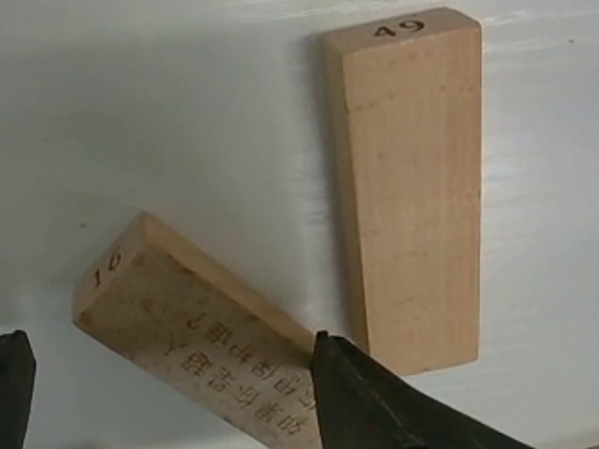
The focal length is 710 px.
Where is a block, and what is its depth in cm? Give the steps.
Pixel: (406, 71)
Opposite edges: (340, 199), (480, 186)
Apparent size = sqrt((480 - 340)^2 + (199 - 186)^2) = 141 px
Physical size: about 2.6 cm
Depth = focal length * physical size / apparent size = 710 * 2.6 / 141 = 13.1 cm
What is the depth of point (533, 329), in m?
0.170
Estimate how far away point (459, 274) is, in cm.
14.5
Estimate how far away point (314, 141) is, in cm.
14.2
